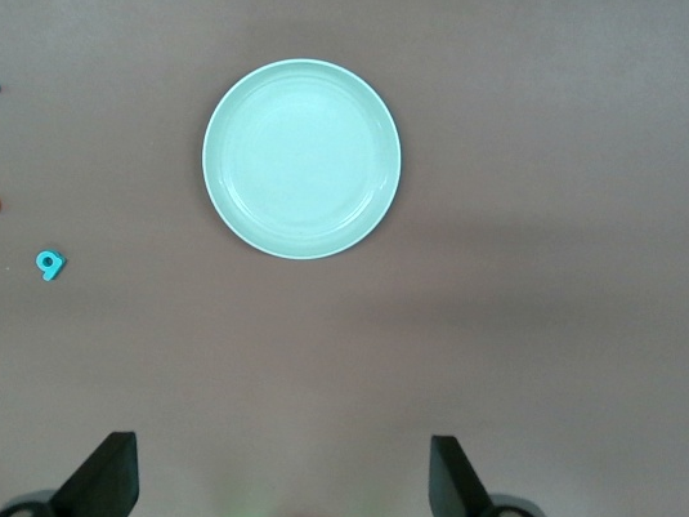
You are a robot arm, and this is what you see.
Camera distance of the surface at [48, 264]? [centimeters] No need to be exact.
Estimated at 53 centimeters.
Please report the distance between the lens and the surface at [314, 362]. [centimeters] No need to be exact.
60 centimeters or so.
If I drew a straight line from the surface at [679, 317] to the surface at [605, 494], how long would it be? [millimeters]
I get 266 millimeters.
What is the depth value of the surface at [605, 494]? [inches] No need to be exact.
The surface at [605, 494] sits about 27 inches away.
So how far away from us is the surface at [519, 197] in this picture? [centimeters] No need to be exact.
I'd say 55 centimeters.
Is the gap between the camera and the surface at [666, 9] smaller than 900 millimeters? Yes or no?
yes
